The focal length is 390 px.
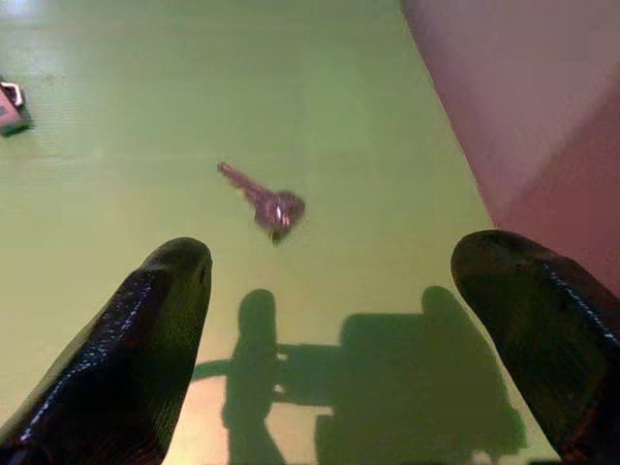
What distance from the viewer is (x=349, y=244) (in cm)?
16.7

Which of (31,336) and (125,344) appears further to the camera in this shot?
(31,336)

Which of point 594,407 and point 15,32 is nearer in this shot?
point 594,407

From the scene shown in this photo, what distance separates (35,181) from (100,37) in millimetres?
106

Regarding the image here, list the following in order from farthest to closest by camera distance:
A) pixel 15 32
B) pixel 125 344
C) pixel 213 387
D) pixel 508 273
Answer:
pixel 15 32 → pixel 213 387 → pixel 508 273 → pixel 125 344

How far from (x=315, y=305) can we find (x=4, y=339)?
108mm

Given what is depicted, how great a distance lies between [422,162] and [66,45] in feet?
0.675

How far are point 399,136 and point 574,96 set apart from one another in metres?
0.078

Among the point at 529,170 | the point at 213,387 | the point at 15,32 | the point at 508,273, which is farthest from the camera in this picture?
the point at 15,32

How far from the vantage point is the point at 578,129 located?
0.153m

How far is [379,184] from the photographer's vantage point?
187mm

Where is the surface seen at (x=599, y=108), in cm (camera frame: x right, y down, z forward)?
(10.6, -4.5, 14.4)

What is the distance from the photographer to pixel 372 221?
0.573 ft

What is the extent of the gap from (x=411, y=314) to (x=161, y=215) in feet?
0.362

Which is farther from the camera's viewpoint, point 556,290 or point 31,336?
point 31,336

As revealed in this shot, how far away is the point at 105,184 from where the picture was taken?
0.171 metres

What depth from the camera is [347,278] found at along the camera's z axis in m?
0.158

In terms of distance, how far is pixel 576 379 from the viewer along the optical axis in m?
0.065

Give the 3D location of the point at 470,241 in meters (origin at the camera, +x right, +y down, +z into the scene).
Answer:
(0.039, 0.003, 0.097)

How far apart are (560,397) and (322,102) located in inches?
7.07

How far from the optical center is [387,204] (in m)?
0.181

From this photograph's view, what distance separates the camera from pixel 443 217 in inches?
7.08

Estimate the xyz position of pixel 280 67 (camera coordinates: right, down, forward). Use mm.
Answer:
(-18, -95, 226)
